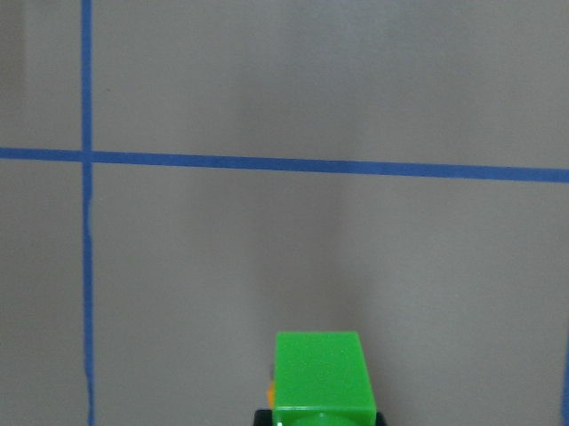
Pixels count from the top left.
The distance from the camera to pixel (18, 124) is thirty-seven centimetres.
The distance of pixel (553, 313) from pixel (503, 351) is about five centimetres.
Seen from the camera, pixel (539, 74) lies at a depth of thirty centimetres.
